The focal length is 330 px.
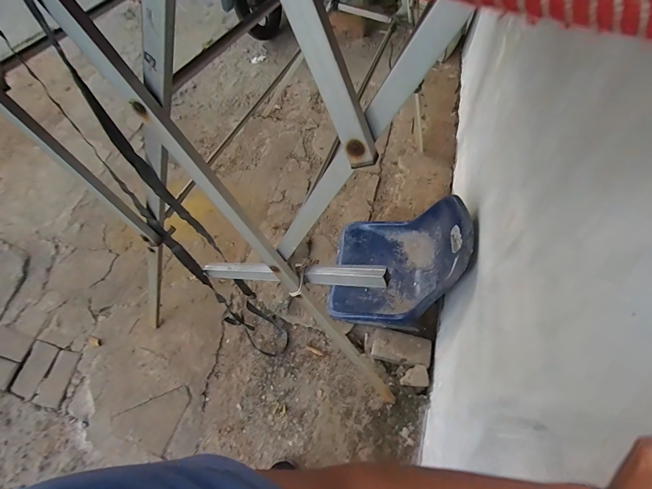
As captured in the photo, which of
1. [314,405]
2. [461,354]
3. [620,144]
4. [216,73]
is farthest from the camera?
[216,73]

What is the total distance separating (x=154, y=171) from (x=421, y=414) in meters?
1.15

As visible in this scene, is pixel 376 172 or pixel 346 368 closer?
pixel 346 368

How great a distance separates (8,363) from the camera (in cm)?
146.4

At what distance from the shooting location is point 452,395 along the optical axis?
1.00m

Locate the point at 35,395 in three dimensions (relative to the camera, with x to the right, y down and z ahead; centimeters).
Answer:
(-121.4, 63.2, 138.1)

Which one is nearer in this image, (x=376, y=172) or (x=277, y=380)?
(x=277, y=380)

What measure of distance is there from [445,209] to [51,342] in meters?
1.77

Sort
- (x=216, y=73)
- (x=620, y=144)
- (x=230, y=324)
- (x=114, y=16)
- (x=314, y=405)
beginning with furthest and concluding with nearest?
1. (x=216, y=73)
2. (x=230, y=324)
3. (x=314, y=405)
4. (x=114, y=16)
5. (x=620, y=144)

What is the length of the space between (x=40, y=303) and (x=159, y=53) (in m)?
1.67

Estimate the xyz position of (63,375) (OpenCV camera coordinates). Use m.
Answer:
(-1.121, 0.559, 1.412)

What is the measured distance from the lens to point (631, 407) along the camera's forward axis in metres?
0.35

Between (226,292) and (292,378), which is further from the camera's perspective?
(226,292)

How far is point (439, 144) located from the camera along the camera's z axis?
1.88 metres

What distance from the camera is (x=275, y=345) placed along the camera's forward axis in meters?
1.38

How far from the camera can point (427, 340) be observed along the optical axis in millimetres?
1284

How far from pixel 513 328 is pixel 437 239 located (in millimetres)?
631

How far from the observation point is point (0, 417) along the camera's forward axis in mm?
1373

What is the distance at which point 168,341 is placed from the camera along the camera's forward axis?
139.9 cm

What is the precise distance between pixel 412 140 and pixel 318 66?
1.69m

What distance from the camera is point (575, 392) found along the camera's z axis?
17.47 inches

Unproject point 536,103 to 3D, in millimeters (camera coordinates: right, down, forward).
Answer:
(519, -349, 817)

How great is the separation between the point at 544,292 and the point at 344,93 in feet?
1.62
